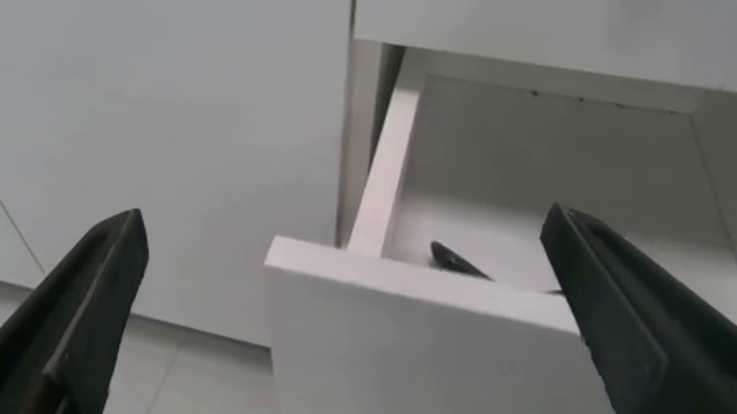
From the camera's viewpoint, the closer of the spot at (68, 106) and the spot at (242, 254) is the spot at (68, 106).
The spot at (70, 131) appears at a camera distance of 46.8 cm.
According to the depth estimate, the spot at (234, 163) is 46.1 cm from the camera.
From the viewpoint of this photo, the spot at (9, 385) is 7.3 cm away.
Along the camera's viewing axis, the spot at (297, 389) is 29.6 cm out.
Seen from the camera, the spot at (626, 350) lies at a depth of 9.8 cm.
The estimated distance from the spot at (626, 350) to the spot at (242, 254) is 48.4 cm.
